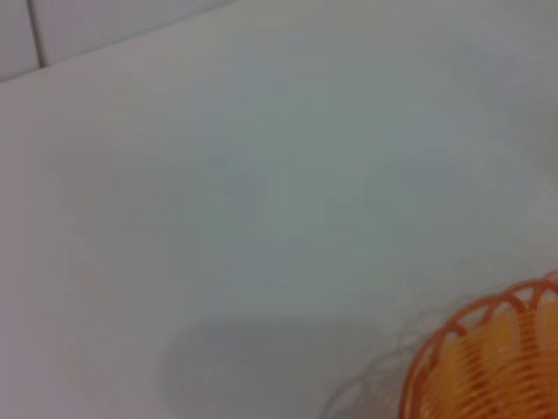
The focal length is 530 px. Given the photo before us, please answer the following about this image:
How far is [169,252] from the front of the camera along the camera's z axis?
0.274 meters

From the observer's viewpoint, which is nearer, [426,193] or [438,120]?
[426,193]

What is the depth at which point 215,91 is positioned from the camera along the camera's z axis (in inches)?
14.57

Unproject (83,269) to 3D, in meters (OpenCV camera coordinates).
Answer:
(-0.093, 0.028, 0.261)

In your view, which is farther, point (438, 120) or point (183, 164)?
point (438, 120)

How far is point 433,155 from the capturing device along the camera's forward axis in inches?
13.83

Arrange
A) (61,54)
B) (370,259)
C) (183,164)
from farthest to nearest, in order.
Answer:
(61,54) → (183,164) → (370,259)

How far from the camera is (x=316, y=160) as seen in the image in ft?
1.098

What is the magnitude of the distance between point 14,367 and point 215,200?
0.130 meters

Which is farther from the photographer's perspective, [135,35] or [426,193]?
[135,35]

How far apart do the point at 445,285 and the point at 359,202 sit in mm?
68

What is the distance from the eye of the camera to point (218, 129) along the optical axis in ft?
1.126

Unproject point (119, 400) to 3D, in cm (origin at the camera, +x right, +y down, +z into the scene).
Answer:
(-6.4, 7.8, 22.2)

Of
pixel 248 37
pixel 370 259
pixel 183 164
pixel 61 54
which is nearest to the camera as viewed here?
pixel 370 259

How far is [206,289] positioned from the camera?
0.262 m

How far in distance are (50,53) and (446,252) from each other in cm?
27.7

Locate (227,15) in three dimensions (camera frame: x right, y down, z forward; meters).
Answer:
(-0.038, -0.161, 0.438)

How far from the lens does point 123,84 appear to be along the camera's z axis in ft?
1.187

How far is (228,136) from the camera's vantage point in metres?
0.340

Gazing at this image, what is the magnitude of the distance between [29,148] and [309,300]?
0.185m

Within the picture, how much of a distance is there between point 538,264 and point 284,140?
165mm

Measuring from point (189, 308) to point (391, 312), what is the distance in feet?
0.325

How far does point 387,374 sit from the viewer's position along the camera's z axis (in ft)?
0.797
